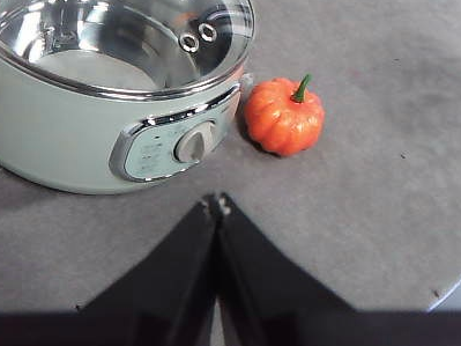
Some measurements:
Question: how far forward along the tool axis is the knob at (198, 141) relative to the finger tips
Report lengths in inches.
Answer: About 9.9 inches.

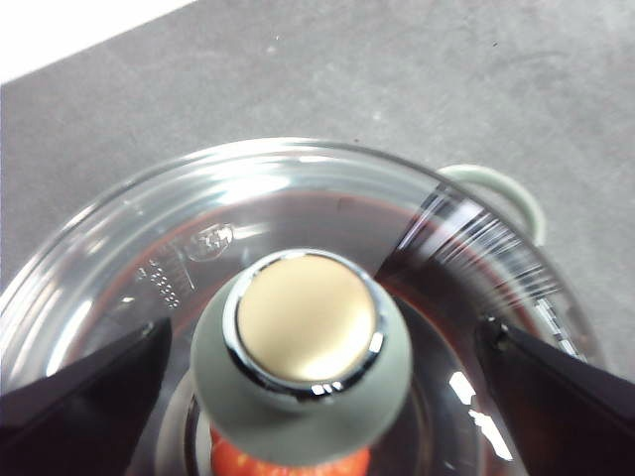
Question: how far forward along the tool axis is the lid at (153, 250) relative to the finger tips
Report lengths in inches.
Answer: About 3.4 inches.

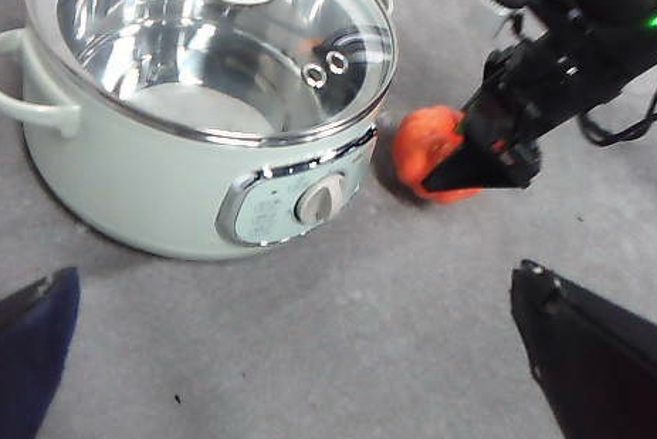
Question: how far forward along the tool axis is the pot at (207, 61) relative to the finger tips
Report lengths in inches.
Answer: About 16.2 inches.

